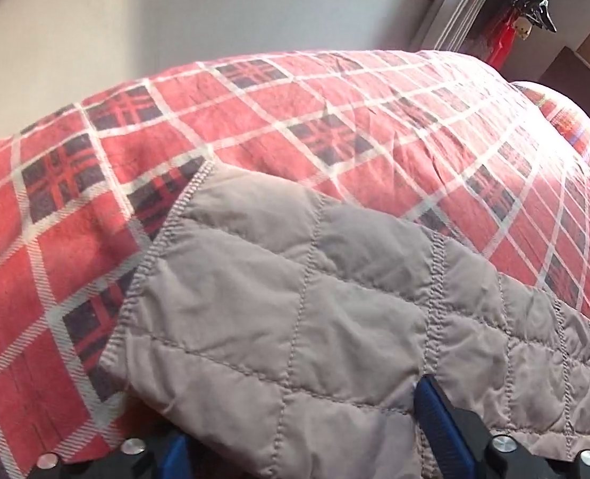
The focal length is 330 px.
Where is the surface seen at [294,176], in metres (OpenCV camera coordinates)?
(-0.001, -0.034, 0.173)

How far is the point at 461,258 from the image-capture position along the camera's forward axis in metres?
0.152

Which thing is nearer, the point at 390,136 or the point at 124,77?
the point at 390,136

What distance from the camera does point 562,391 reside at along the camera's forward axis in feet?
0.399

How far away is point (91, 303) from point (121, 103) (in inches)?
5.58

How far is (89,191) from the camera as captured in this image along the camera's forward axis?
5.50 inches

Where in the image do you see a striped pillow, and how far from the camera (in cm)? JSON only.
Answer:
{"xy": [569, 112], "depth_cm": 90.1}

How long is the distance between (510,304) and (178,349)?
16.2 centimetres

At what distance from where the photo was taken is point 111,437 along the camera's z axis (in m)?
0.087

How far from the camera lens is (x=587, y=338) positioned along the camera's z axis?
0.153 m

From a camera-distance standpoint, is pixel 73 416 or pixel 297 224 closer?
pixel 73 416

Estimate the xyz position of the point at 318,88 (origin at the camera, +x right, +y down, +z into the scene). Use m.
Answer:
(0.016, -0.119, 0.237)

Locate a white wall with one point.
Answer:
[26, 39]

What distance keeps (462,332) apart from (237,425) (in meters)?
0.100

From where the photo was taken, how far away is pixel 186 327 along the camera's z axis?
0.102 metres

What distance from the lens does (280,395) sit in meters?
0.095

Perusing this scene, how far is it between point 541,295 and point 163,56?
104.5 centimetres

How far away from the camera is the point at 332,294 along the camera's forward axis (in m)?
0.121

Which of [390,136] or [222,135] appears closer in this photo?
[222,135]
